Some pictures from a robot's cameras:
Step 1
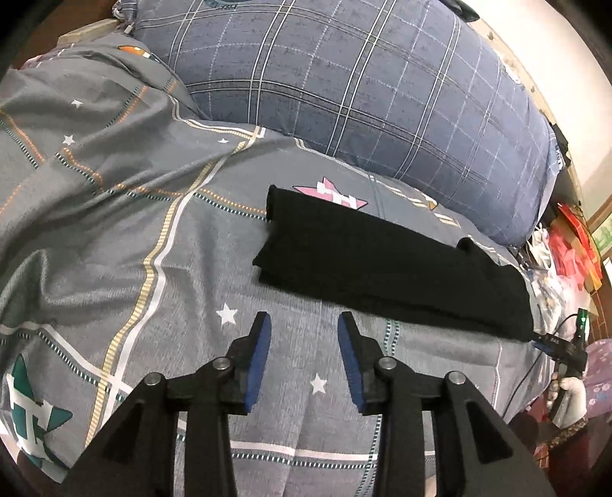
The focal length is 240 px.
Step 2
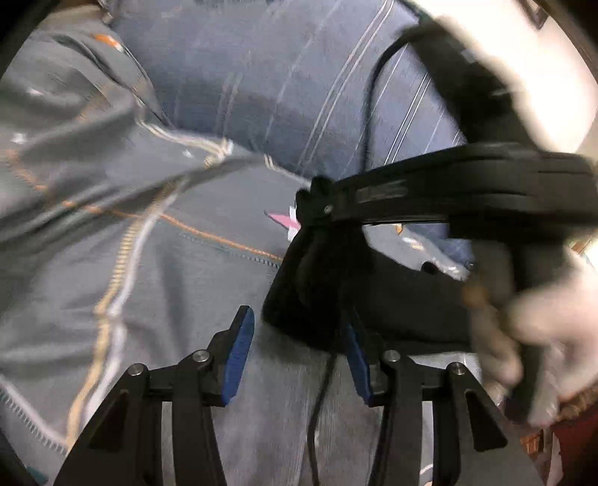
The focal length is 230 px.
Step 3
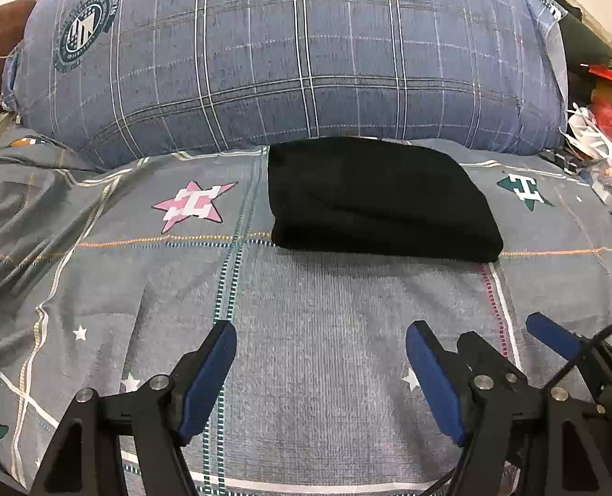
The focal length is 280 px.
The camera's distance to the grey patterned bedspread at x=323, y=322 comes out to 21.1 centimeters.
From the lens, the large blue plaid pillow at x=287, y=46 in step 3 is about 35.6 centimeters away.
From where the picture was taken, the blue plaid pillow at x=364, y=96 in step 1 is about 33.0 centimeters away.
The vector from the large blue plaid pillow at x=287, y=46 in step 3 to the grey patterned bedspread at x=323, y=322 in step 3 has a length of 39.7 centimeters.
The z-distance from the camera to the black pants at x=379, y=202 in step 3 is 21.0 centimeters.
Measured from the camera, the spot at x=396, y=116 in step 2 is 35.2 centimeters away.
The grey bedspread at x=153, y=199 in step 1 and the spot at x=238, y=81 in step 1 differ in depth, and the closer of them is the grey bedspread at x=153, y=199 in step 1.
